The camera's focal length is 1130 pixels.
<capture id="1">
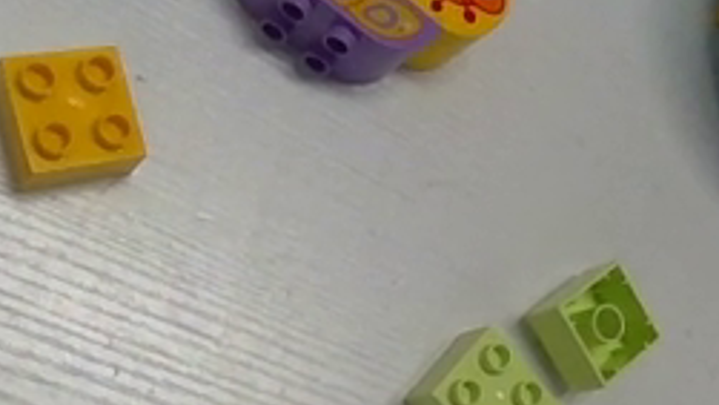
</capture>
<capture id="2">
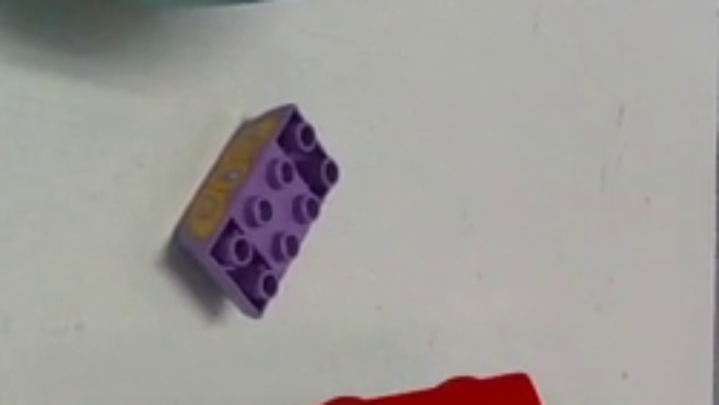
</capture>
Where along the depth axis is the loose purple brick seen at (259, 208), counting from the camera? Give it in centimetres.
34.5
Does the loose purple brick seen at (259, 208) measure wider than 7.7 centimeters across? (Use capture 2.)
no
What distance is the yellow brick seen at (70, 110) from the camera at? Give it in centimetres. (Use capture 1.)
29.6
